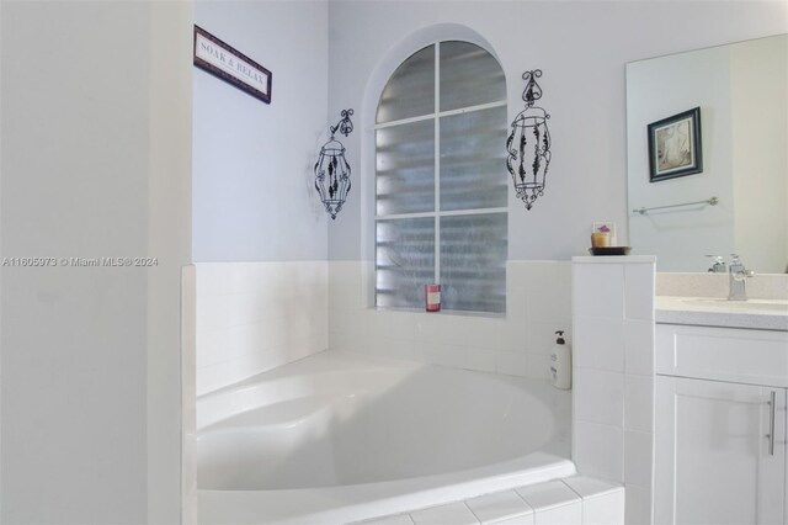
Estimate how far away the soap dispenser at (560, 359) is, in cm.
161.8
